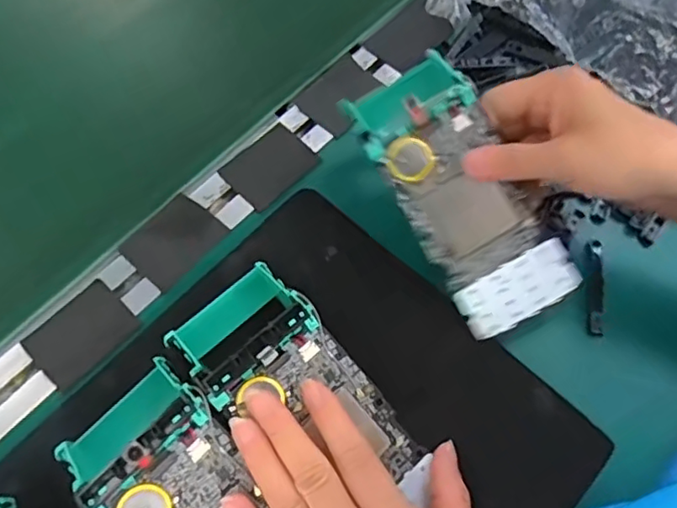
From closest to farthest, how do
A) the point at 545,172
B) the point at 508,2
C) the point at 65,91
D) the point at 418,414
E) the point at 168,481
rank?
the point at 168,481 → the point at 545,172 → the point at 418,414 → the point at 508,2 → the point at 65,91

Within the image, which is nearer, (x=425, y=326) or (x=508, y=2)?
(x=425, y=326)

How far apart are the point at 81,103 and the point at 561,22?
83.7cm

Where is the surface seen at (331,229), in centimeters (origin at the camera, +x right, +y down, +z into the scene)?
(-0.4, -1.6, 38.2)

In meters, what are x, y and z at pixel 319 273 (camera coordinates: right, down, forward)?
(-0.012, 0.013, 0.371)

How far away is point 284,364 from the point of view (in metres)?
0.311

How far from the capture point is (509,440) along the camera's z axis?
1.112 ft

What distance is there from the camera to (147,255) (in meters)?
0.386

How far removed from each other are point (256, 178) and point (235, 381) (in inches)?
6.14

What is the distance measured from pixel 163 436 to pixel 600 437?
0.785ft

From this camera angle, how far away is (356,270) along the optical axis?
1.213 ft

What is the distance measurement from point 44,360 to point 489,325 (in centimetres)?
26.9

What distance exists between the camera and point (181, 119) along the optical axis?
3.487ft

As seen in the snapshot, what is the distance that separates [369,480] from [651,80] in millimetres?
316

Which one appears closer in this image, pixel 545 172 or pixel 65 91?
pixel 545 172

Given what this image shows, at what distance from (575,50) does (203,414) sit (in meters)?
0.342

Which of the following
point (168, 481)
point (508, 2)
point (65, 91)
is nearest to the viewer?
point (168, 481)

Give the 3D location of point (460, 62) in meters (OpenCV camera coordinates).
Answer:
(0.091, -0.143, 0.431)

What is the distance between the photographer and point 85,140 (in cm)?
102.5

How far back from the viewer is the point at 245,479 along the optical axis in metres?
0.291

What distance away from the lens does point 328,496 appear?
272 millimetres

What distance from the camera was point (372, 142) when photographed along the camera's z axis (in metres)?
0.335

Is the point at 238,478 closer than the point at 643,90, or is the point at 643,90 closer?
the point at 238,478
